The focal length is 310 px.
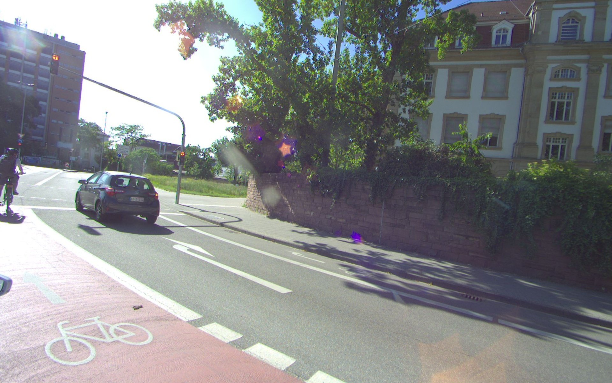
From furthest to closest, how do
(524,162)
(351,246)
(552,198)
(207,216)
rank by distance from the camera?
1. (524,162)
2. (207,216)
3. (351,246)
4. (552,198)

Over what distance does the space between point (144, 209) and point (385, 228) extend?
807 centimetres

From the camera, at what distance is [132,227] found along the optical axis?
31.0ft

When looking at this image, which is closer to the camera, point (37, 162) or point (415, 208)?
point (415, 208)

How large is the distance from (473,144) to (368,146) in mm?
8036

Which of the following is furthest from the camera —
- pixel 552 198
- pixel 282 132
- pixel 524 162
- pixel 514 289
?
pixel 524 162

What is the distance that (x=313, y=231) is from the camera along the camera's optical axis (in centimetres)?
1316

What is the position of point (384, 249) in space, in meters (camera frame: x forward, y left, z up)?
(10.72, -2.61, -1.62)

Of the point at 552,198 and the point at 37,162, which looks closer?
the point at 552,198

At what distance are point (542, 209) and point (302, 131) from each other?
1086cm

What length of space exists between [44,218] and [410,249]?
1105 centimetres

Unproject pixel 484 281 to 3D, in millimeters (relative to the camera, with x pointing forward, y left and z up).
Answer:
(7724, -4364, -1914)

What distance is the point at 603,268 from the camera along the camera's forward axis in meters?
7.67

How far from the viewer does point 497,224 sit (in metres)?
8.91

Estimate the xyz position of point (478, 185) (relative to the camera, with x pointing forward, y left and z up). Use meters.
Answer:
(9.35, -5.09, 0.42)

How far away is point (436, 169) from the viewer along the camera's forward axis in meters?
10.8

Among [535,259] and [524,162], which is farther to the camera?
[524,162]

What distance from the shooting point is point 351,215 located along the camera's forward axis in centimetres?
1248

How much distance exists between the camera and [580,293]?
24.4 feet

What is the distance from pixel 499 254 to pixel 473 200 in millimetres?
1601

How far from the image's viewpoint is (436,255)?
10.1 metres

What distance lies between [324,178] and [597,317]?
9.43 meters

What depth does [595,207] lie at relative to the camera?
306 inches
